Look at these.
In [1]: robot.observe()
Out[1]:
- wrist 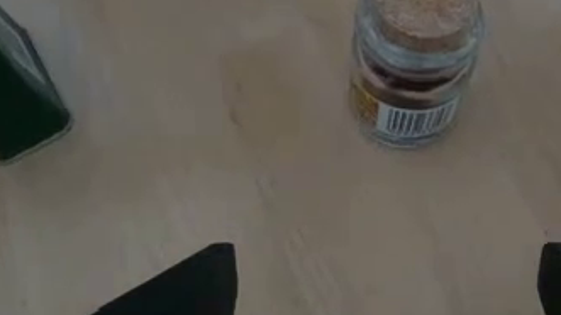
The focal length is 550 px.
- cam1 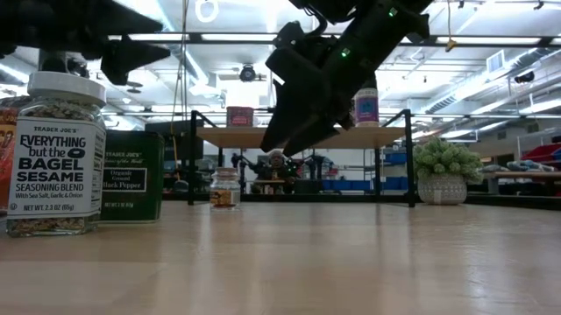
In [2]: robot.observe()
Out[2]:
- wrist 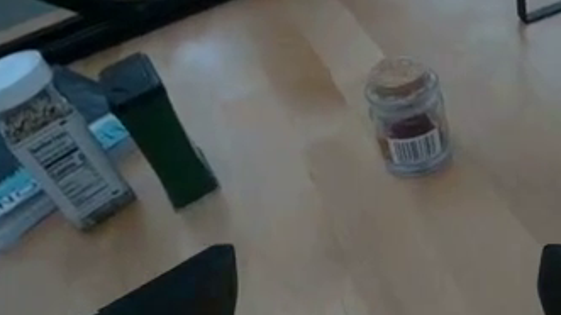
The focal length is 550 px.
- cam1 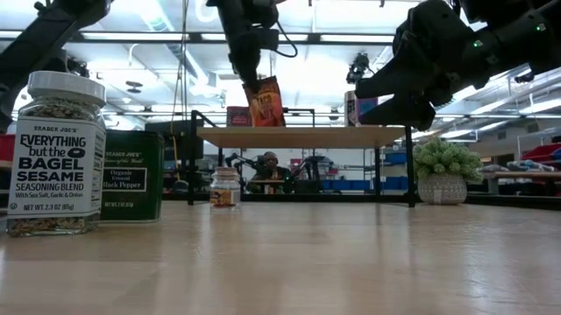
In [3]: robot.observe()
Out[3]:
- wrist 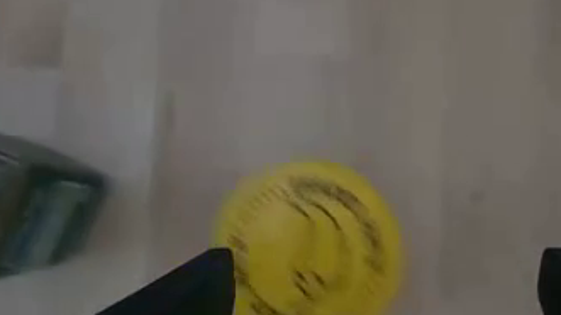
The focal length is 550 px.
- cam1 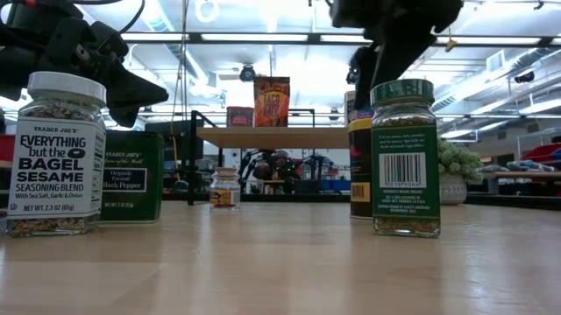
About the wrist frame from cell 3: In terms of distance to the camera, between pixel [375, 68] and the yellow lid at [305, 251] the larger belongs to pixel [375, 68].
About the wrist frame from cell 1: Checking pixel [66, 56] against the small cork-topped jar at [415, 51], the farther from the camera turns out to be pixel [66, 56].
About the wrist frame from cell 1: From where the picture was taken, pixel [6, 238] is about 20.1 cm away.
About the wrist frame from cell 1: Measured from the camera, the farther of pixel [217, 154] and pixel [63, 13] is pixel [63, 13].
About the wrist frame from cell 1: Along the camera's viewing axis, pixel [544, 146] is 19.5 cm out.
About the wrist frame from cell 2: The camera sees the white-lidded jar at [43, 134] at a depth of 32.9 cm.
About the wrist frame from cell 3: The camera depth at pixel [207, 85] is 25.1 cm.
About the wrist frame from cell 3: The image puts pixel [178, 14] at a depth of 25.4 cm.
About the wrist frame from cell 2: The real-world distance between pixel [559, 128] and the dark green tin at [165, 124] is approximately 22.5 cm.
